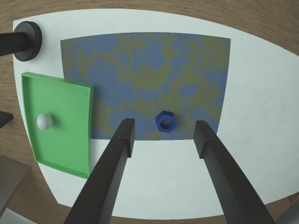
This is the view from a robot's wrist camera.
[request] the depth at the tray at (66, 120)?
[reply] Roughly 12.7 in from the viewpoint.
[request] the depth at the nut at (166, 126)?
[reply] Roughly 12.6 in from the viewpoint.
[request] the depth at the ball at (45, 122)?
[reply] Roughly 11.4 in from the viewpoint.
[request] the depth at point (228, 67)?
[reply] Roughly 10.7 in from the viewpoint.
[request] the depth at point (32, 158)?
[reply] Roughly 62.2 in from the viewpoint.
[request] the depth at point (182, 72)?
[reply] Roughly 11.0 in from the viewpoint.
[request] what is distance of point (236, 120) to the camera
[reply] It's roughly 12.8 in from the lens.
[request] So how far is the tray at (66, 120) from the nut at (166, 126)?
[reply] 8.9 in
